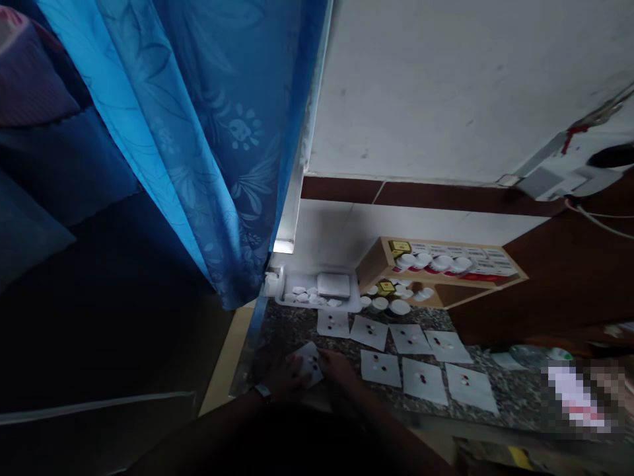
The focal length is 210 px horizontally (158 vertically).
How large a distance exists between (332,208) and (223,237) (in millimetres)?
291

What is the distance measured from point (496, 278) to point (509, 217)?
0.205 metres

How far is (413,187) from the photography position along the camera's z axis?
0.467 metres

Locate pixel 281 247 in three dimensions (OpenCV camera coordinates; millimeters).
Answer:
(-126, 42, 720)

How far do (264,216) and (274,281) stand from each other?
1.369ft

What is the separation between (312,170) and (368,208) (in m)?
0.180

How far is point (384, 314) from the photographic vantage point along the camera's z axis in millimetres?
733

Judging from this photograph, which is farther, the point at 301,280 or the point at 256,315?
the point at 301,280

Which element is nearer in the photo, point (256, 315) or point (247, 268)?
point (256, 315)

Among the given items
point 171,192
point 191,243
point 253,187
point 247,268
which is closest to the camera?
point 253,187

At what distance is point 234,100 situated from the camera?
0.645 feet

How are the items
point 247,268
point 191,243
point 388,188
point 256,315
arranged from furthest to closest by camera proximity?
1. point 247,268
2. point 256,315
3. point 191,243
4. point 388,188

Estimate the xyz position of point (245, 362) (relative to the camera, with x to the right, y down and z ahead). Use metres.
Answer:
(-0.198, 0.454, 0.553)

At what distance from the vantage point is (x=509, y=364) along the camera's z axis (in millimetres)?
648

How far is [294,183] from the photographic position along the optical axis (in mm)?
528

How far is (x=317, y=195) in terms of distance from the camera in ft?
1.561

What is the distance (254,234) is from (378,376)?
1.933 feet

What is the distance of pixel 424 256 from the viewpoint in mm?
570

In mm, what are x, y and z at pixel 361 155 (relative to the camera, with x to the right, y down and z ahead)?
(78, -204, 406)

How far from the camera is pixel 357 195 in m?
0.482

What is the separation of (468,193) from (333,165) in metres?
0.281

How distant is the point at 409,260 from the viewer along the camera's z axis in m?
0.558

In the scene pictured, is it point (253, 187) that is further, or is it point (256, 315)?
point (256, 315)
